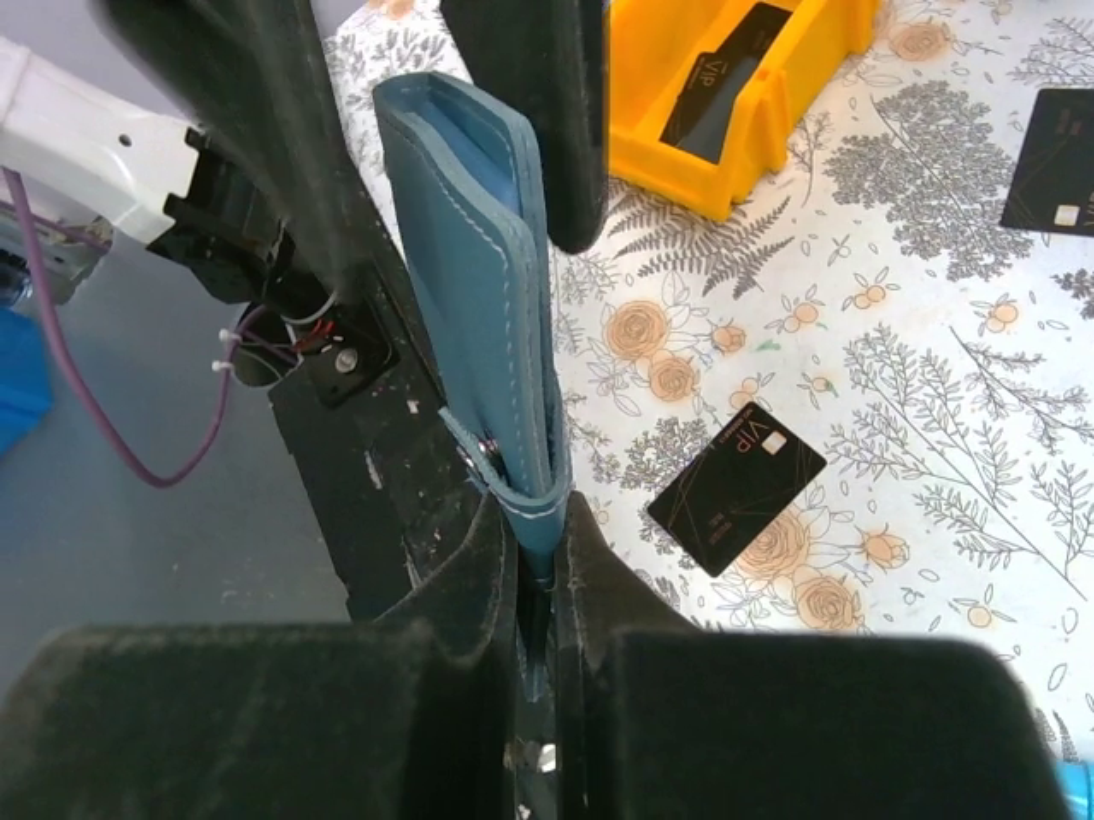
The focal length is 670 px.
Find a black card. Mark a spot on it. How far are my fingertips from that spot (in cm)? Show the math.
Where the fingertips would meet: pixel (541, 506), depth ≈ 14.9 cm
Black card: pixel (746, 477), depth ≈ 36.0 cm
Ahead = object depth - fingertip depth = 36.0 - 14.9 = 21.1 cm
Right of the fingertips ≈ 10.8 cm
Down from the fingertips ≈ 1.3 cm
Distance = √(ahead² + right² + down²) = √(21.1² + 10.8² + 1.3²) = 23.7 cm
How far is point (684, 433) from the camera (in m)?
0.382
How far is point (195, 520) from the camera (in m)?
0.522
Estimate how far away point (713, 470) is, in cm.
36.8
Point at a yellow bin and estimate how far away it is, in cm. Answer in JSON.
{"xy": [658, 35], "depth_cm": 42.5}
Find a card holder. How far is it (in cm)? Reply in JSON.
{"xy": [462, 152], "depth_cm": 9.6}
